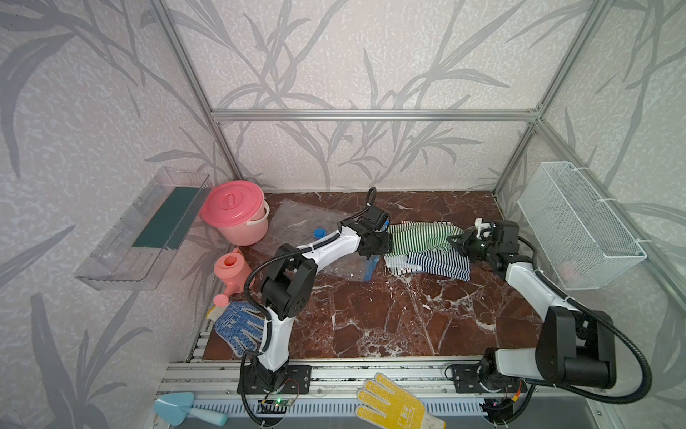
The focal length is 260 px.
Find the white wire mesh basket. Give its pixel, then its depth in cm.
(589, 257), 63.1 cm
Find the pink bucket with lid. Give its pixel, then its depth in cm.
(239, 211), 91.3 cm
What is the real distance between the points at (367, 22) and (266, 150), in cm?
60.4
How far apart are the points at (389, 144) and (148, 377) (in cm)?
107.1
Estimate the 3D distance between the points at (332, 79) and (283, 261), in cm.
65.6
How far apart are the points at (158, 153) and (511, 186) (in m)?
1.319
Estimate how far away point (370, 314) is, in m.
0.873
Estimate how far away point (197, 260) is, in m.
0.916
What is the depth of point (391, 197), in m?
1.214
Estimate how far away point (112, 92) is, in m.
0.603
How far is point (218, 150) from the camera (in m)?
1.048
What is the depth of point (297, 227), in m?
1.115
